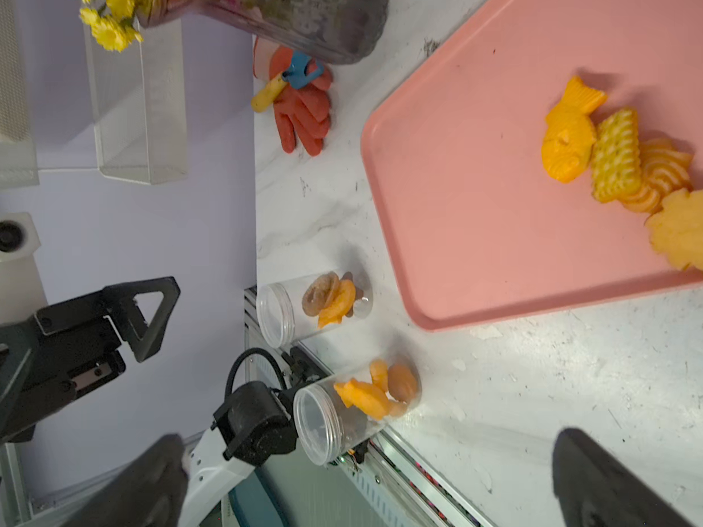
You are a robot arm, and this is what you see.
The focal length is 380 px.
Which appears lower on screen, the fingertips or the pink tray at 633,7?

The fingertips

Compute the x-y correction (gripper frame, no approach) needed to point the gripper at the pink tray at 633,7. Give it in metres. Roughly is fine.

0.16 m to the right, 0.10 m up

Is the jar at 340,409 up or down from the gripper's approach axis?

Down

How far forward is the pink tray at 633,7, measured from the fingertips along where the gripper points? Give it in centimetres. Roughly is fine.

~20 cm

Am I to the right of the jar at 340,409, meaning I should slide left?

Yep

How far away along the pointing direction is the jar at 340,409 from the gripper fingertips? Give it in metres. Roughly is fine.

~0.19 m

